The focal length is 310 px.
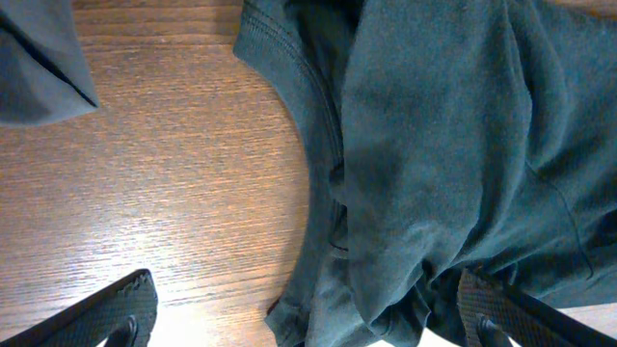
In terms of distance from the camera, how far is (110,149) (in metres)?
0.170

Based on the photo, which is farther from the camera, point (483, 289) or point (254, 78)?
point (254, 78)

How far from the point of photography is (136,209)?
185 millimetres

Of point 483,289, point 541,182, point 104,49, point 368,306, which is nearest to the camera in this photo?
point 483,289

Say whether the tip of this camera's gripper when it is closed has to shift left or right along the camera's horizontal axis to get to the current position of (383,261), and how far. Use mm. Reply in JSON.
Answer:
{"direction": "right", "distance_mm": 42}

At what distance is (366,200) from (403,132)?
0.135 feet

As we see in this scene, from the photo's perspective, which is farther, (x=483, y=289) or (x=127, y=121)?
(x=127, y=121)

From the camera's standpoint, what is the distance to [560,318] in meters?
0.063

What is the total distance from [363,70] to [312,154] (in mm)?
55

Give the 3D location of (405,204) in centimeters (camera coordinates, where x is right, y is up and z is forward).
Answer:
(5.2, -1.7, 16.9)

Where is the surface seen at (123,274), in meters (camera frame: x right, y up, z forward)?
(-0.120, -0.065, 0.201)

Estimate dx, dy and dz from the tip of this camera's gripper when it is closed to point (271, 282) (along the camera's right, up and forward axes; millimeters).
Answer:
(-26, -42, 123)

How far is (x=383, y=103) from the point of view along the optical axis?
162 mm

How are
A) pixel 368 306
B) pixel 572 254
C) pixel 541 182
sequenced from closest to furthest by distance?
pixel 368 306 → pixel 541 182 → pixel 572 254

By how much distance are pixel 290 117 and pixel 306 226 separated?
0.239 feet

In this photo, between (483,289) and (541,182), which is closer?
(483,289)

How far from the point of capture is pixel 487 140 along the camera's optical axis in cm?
17.8

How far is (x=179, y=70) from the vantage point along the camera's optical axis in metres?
0.160

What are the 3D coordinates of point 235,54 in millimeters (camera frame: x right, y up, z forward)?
(-38, 61, 159)

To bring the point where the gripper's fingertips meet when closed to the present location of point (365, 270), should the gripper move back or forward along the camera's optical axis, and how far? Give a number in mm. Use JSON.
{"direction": "forward", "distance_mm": 83}

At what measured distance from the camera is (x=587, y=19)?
0.174 meters

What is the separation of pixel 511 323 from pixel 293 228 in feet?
0.473

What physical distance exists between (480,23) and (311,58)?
0.287 feet

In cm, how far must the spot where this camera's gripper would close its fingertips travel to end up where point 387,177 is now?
9.1

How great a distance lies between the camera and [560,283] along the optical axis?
0.758 feet

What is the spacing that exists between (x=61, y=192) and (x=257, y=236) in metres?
0.115

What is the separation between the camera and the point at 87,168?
0.172m
